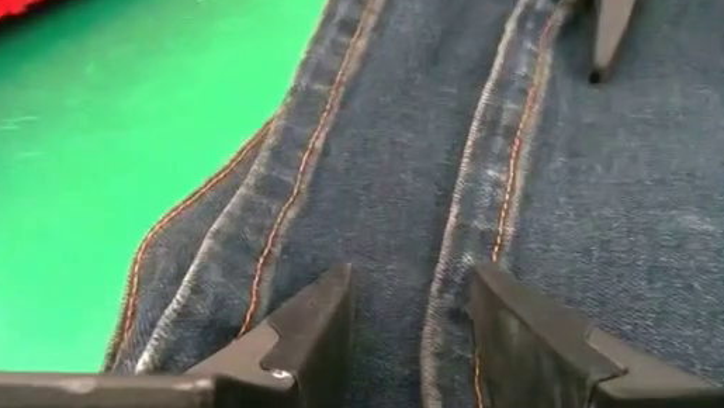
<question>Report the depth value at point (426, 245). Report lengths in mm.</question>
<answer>132 mm</answer>
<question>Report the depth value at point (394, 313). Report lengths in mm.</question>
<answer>121 mm</answer>
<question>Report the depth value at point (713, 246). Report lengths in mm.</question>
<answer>125 mm</answer>
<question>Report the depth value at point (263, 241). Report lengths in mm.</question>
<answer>132 mm</answer>
